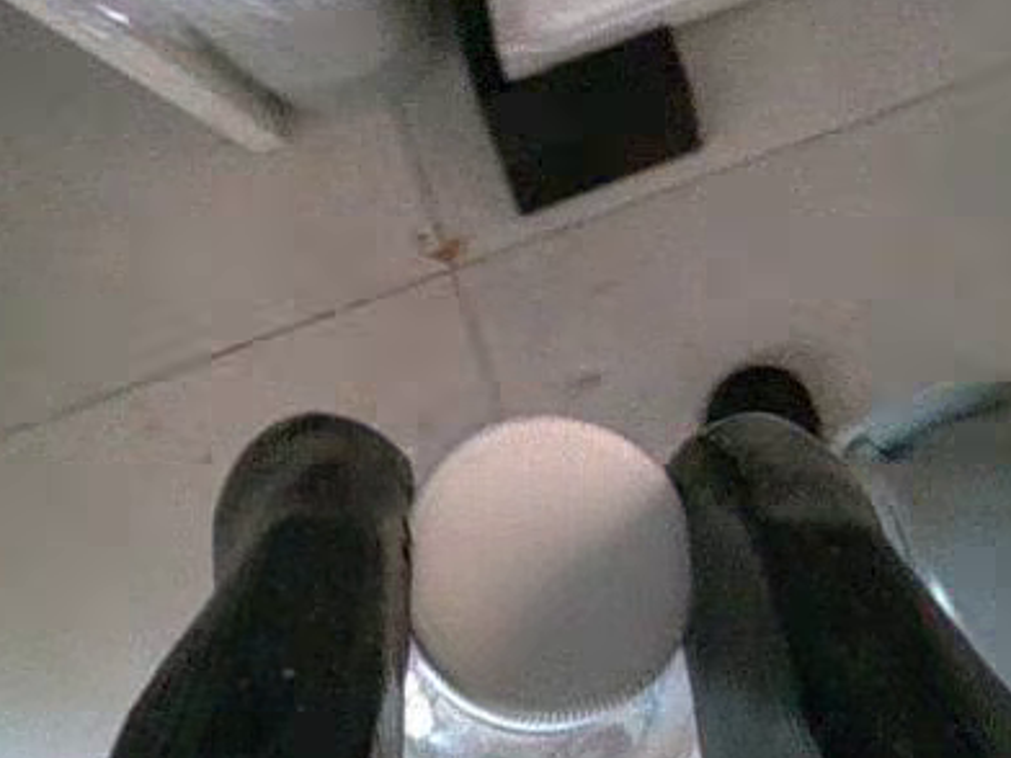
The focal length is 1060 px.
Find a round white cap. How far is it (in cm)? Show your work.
Location: (548, 550)
Opposite edges: (551, 418), (551, 715)
Size in the image = 715 - 418 = 297 px
True size ~ 2.6 cm
Depth = focal length * true size / size in the image = 1060 * 2.6 / 297 = 9.3 cm
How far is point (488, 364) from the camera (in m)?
0.636
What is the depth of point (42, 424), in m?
0.683
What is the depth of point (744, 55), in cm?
59.2
